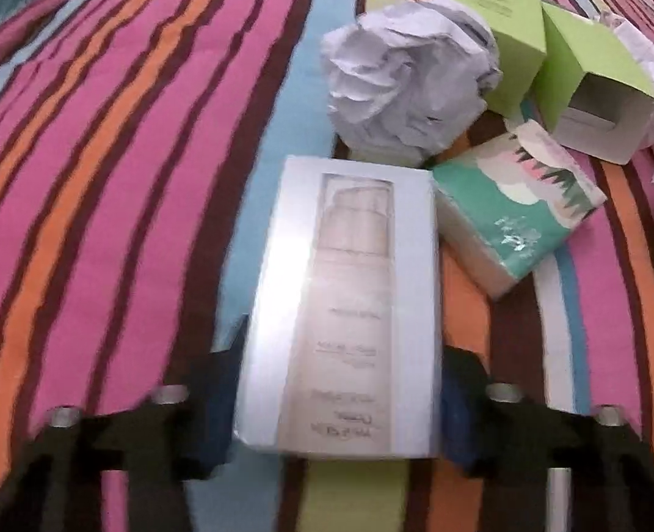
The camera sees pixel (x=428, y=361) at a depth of 9.1 cm.
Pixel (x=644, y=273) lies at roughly 13.0 cm from the camera.
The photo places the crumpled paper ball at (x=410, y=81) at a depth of 10.3 cm.
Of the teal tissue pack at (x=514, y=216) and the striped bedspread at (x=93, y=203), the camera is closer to the teal tissue pack.
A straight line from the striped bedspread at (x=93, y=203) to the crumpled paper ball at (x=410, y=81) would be 13.8 cm long.
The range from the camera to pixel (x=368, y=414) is 8.6 cm.
